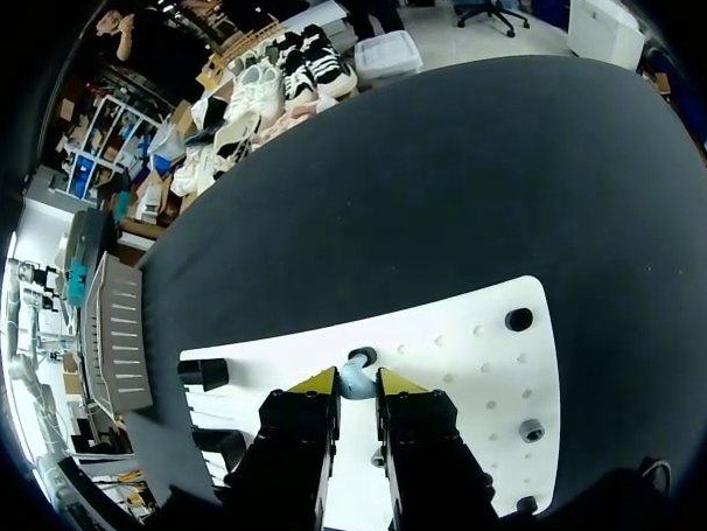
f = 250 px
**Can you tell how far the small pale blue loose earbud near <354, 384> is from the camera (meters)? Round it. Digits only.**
0.09

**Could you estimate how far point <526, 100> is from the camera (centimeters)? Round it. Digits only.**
12

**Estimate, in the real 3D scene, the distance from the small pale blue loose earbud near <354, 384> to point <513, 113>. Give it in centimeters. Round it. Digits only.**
20

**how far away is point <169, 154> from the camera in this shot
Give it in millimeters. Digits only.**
1282

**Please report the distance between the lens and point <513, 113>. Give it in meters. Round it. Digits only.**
0.13

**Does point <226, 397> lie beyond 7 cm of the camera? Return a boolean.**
True

